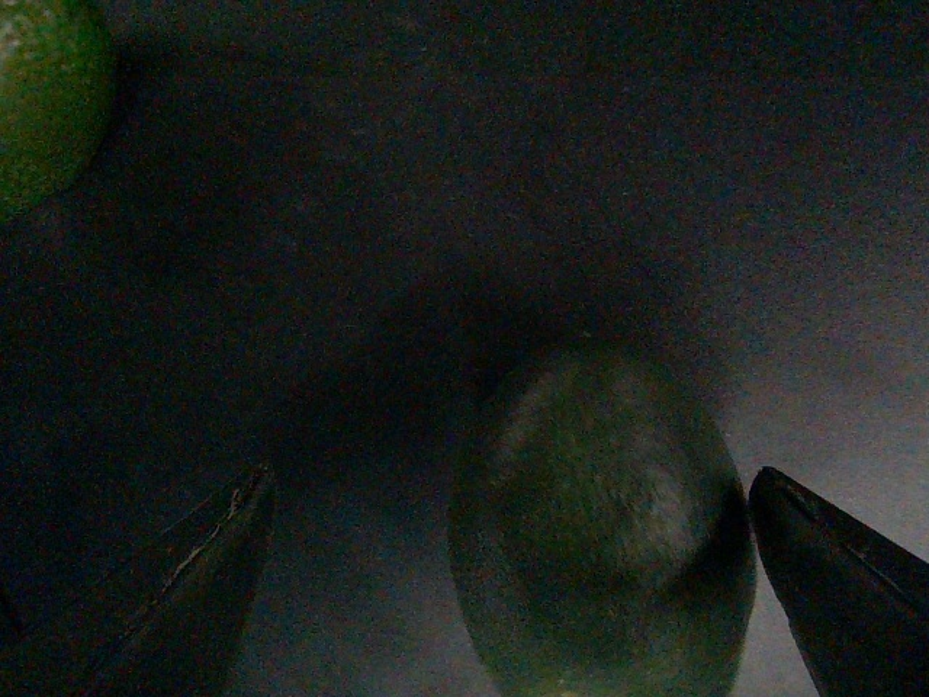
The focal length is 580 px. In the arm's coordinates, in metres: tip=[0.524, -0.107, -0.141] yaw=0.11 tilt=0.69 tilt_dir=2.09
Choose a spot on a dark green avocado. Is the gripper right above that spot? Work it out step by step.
Dark green avocado: pixel (603, 524)
Going straight down, the gripper lands at: (510, 484)
Error right in the picture ≈ 0.017 m
Error up in the picture ≈ -0.004 m
Picture right, in the arm's axes = (cos(yaw), sin(yaw)) = (cos(0.11), sin(0.11)) = (0.994, 0.110)
Picture up, in the arm's axes = (-sin(yaw), cos(yaw)) = (-0.110, 0.994)
Move = error right · picture right + error up · picture up = 0.017 · (0.994, 0.110) + (-0.004) · (-0.110, 0.994) = (0.017, -0.002) m
Goal = tip + move = (0.524, -0.107) + (0.017, -0.002) = (0.541, -0.109) m
Length of the move = √(0.017² + (-0.002)²) = 0.017 m
Lined up (within 0.02 m)? 0.017 < 0.02, so yes
